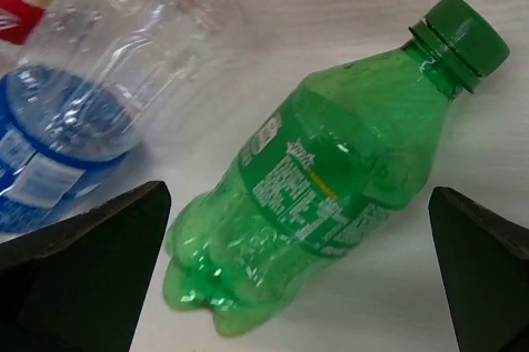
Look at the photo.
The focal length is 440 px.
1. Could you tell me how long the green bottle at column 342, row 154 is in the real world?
Probably 5.9 in.
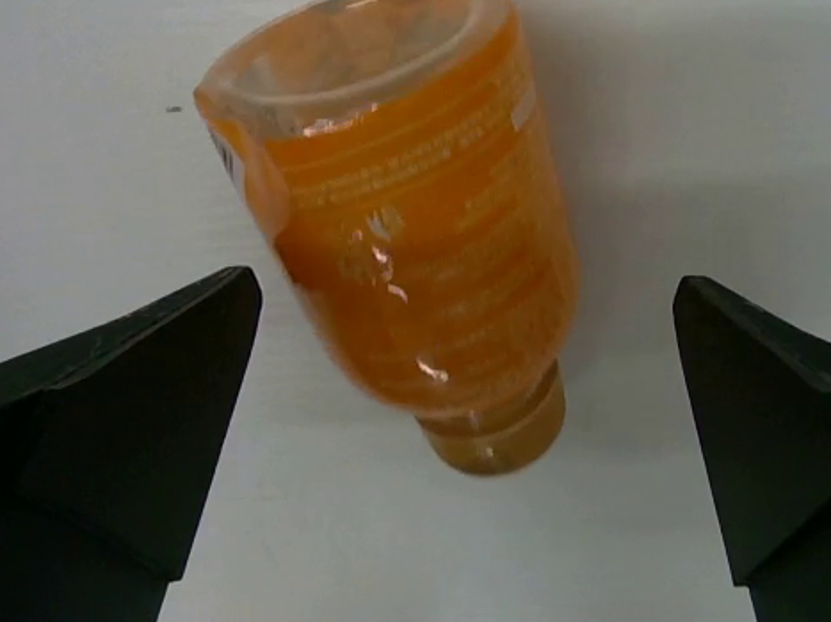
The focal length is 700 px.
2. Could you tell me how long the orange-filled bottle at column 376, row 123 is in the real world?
Probably 4.8 in.
